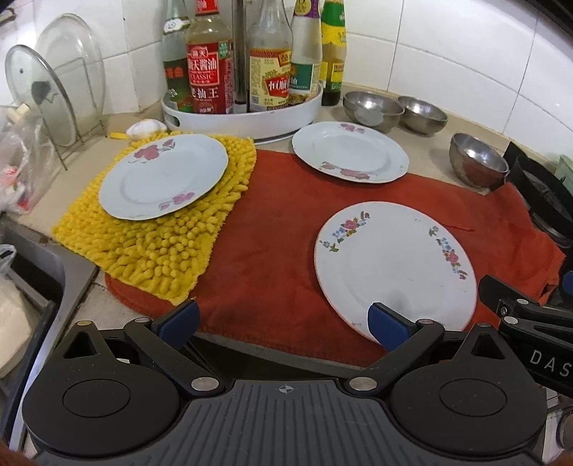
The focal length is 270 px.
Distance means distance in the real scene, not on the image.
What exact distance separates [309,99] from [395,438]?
435 mm

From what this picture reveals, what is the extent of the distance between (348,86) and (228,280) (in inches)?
19.96

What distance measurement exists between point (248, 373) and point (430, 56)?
2.100 feet

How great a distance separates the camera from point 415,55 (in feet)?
1.360

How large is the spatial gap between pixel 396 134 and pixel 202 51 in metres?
0.361

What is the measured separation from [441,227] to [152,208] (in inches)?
12.50

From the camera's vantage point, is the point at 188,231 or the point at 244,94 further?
the point at 244,94

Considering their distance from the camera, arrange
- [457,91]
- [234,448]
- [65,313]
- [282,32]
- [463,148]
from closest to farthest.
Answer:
[234,448] < [65,313] < [282,32] < [463,148] < [457,91]

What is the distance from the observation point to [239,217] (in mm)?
279

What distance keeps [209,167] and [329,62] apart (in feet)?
1.079

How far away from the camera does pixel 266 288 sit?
0.225 meters

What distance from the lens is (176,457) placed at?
3.4cm

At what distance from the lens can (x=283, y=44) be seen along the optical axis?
272 mm

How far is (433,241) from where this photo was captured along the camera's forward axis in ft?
0.850

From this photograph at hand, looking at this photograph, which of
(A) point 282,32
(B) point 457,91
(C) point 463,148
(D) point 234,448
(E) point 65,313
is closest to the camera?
(D) point 234,448

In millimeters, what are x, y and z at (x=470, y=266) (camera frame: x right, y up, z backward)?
(193, -24, -231)

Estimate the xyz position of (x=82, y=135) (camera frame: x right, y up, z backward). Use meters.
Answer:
(-0.380, 0.200, -0.361)

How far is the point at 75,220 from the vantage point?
0.816 feet

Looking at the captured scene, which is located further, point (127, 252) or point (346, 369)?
point (127, 252)

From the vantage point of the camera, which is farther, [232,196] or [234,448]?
[232,196]

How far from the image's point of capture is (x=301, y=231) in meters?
0.270

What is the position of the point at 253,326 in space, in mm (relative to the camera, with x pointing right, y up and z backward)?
(-26, -66, -202)

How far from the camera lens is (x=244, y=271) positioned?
23.4 cm
